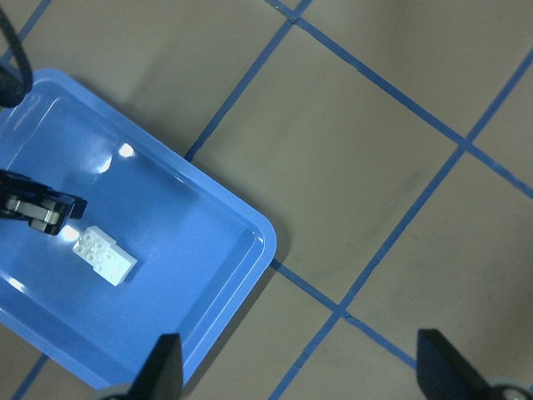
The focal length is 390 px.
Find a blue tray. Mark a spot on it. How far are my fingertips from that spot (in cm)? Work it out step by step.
Where the fingertips would meet: at (296, 340), depth ~ 16.0 cm
Blue tray: at (202, 246), depth ~ 44.6 cm
Forward = object depth - fingertip depth = 44.6 - 16.0 = 28.6 cm
Right of the fingertips ~ -8.7 cm
Down from the fingertips ~ -0.6 cm
Straight-line distance = sqrt(forward**2 + right**2 + down**2) = sqrt(28.6**2 + (-8.7)**2 + (-0.6)**2) = 29.9 cm
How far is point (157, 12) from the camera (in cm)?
43.6
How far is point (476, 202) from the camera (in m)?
0.437
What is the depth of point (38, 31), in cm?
44.1
